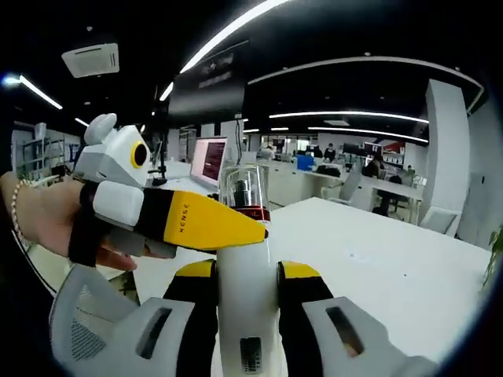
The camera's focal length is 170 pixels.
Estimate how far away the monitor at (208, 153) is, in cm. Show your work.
True size ≈ 23.0 cm
Edges: (203, 183), (212, 137)
Size in the image = √((212 − 203)² + (183 − 137)²) = 47 px
Distance from the camera = focal length × true size ÷ size in the image = 170 × 23.0 ÷ 47 = 83.2 cm
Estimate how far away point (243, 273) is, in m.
0.088
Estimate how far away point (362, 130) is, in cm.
472.1
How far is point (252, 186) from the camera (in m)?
0.119
